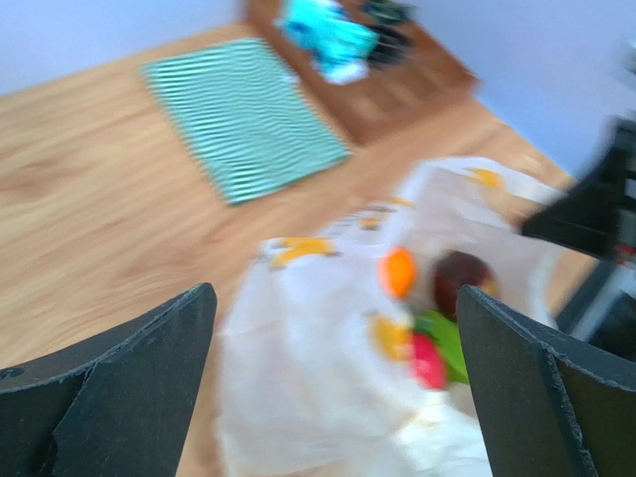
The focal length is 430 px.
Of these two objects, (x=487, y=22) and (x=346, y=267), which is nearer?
(x=346, y=267)

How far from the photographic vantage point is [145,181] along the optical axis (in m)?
0.56

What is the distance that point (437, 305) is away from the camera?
1.551 ft

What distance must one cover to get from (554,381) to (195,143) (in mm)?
587

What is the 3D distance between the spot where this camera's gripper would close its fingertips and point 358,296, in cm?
15.0

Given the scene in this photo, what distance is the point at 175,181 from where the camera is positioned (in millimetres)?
573

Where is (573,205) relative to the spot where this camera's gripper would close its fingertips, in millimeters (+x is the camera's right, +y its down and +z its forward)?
(202, -48, 191)

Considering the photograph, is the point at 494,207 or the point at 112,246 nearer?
the point at 494,207

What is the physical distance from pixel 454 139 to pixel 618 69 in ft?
0.86

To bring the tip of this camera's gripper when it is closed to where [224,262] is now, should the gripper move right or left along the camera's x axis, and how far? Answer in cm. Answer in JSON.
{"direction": "left", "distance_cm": 11.9}

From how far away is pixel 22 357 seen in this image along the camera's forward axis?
1.423 ft

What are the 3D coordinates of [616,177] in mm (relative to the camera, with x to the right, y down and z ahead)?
(221, -45, 306)

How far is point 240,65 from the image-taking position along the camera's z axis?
698 mm

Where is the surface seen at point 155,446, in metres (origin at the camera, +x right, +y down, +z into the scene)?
(-0.038, 0.049, 0.102)

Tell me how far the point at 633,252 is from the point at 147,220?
0.50 meters

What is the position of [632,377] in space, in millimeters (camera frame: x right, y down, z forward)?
(54, 24, 70)

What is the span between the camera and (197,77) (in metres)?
0.67

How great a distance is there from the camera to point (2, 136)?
0.56 meters

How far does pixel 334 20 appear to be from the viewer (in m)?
0.68

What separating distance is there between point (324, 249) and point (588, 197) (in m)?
0.21

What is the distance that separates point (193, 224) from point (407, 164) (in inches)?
13.08

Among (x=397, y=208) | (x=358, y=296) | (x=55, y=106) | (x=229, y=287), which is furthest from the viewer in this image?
(x=55, y=106)

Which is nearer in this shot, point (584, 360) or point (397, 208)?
point (584, 360)

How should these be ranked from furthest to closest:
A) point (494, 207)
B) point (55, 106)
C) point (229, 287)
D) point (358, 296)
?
1. point (55, 106)
2. point (229, 287)
3. point (494, 207)
4. point (358, 296)

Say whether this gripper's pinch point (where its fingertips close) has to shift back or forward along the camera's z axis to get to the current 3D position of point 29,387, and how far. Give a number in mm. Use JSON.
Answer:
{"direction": "back", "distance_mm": 85}

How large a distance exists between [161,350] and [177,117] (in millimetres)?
577

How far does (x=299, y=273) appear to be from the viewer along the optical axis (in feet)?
1.08
